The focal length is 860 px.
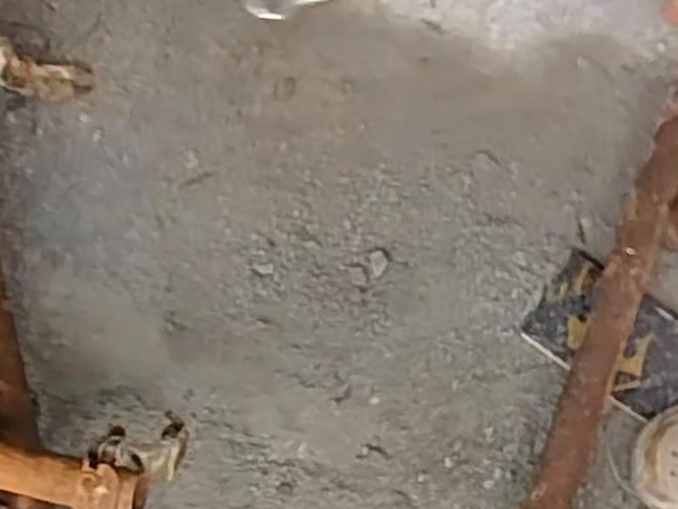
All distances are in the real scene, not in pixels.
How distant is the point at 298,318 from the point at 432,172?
253 mm

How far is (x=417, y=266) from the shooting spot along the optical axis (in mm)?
1075

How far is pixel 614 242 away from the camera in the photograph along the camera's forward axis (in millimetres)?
1090

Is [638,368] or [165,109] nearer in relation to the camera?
[638,368]

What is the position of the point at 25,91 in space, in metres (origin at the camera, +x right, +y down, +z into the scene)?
(-0.392, -0.203, 1.080)

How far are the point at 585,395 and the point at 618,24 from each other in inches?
19.67

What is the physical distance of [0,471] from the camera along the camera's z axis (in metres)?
0.802

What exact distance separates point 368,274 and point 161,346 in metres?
0.269

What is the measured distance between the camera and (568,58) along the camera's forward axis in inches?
45.96

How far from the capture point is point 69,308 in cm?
104.2

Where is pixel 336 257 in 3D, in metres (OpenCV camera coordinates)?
(-0.004, 0.005, 1.072)

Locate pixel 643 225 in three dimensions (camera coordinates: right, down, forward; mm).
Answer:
(352, -31, 1033)

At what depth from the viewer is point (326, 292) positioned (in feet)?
3.469

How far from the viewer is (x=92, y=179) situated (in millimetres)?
1087

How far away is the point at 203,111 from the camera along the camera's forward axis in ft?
3.820

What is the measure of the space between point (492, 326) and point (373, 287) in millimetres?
151

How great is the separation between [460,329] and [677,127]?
35.5cm

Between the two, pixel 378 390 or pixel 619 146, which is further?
pixel 619 146

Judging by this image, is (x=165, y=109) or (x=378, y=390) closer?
(x=378, y=390)

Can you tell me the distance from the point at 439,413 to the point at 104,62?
618 millimetres

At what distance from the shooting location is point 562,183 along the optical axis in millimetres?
1116
